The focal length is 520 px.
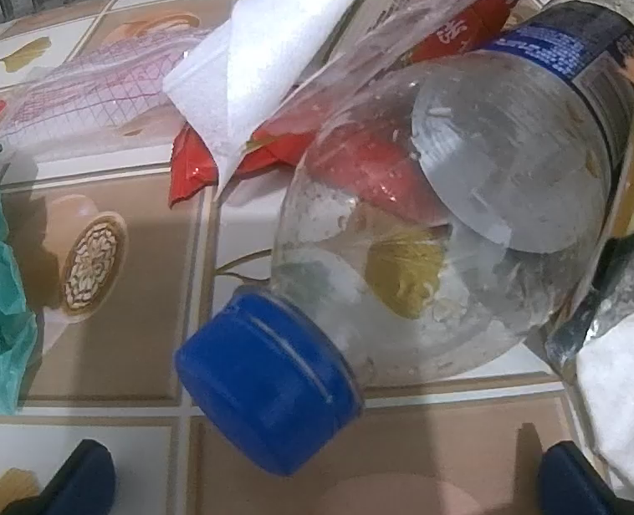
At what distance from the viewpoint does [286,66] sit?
13.9 cm

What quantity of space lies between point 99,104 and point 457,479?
18.9cm

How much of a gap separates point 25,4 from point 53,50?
1985 millimetres

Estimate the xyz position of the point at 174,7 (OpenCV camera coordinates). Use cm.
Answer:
(-9.1, -16.4, 29.8)

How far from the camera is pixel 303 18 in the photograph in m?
0.14

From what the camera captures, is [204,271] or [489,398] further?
[204,271]

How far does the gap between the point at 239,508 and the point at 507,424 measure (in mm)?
65

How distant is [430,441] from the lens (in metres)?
0.11

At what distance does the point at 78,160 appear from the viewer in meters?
0.18

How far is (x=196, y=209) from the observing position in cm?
16.4

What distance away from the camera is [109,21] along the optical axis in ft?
0.95

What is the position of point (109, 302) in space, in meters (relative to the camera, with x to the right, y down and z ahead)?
(-0.059, 0.012, 0.140)

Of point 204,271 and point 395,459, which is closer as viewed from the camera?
point 395,459

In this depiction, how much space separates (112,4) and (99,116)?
0.592 feet

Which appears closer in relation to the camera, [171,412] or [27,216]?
[171,412]

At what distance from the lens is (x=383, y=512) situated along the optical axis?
99 mm

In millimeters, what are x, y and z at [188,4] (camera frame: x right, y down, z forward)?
(-82, -166, 300)

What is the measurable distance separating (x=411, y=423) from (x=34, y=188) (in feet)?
0.52

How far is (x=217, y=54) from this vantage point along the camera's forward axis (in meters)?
0.14

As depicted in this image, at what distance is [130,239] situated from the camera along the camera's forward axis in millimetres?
156

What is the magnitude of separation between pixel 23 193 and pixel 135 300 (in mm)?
79
